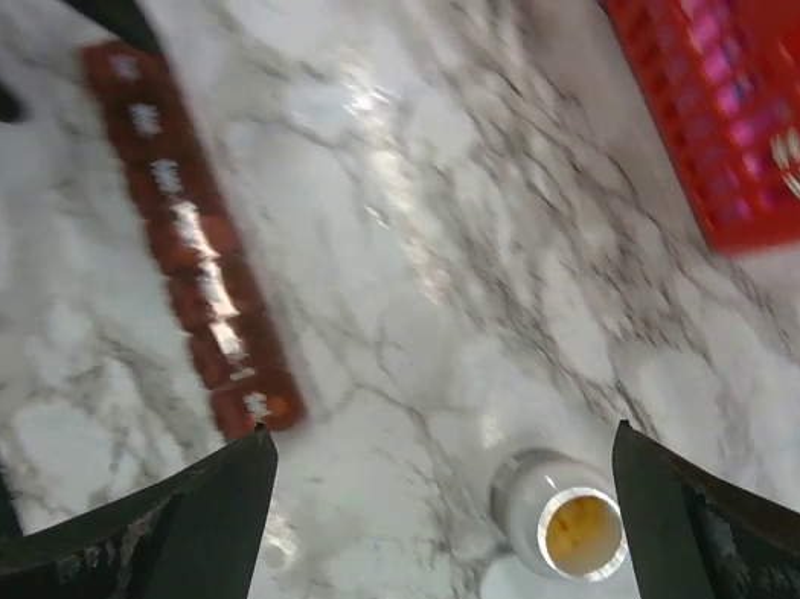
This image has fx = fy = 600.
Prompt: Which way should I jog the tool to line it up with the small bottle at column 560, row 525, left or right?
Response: right

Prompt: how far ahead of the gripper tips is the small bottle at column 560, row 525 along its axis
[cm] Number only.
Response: 2.9

